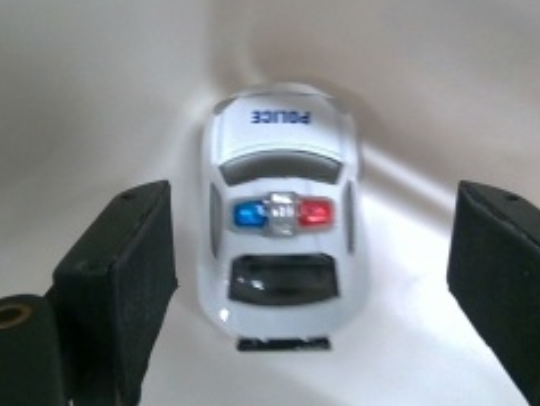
What's the depth to point (169, 359), in cm? Answer: 14.1
How far does the camera sit from point (217, 359), in cm? Answer: 14.1
What's the distance to point (372, 274) from the camera position, in cm? Answer: 14.2
Is point (438, 361) nearer than 6 centimeters to the camera or not? (Y/N) Answer: N
is point (17, 286) closer than 20 centimeters to the camera
(Y/N) Answer: Y
